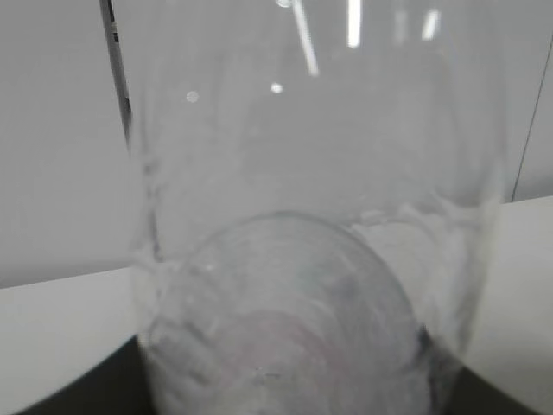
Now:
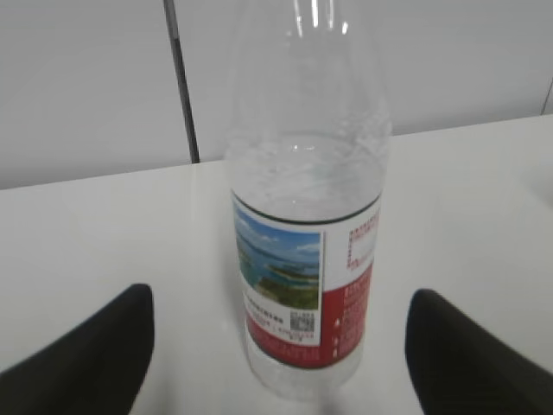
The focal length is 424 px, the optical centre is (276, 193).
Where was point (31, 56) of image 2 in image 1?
out of view
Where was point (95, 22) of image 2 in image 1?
[44, 125]
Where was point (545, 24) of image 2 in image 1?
[510, 117]
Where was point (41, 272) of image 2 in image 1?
out of view
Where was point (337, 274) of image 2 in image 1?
out of view
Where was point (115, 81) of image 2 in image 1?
[65, 183]
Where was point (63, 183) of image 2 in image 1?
[3, 293]
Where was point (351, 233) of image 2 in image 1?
out of view
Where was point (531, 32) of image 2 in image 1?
[496, 125]
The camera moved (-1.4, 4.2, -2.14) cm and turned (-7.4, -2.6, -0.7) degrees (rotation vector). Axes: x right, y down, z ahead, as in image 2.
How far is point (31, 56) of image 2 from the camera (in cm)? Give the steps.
In image 1: out of view, so can't triangulate
Estimated depth ≈ 34.2 cm
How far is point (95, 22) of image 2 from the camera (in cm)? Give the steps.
In image 1: (44, 125)
Lens distortion: small
Without the rotation = (44, 125) rotated by (7.4, 2.6, 0.7) degrees = (63, 67)
Shift in y = 67 − 22 = 45 px
Pixels from centre = 67 − 193 = -126 px
Depth = (focal length × move down − pixels from centre × move ahead) / shift = (424 × 4.2 − (-126) × (-2.14)) / 45 = (1780.8 − 269.64) / 45 = 1511.16 / 45 = 33.6 cm
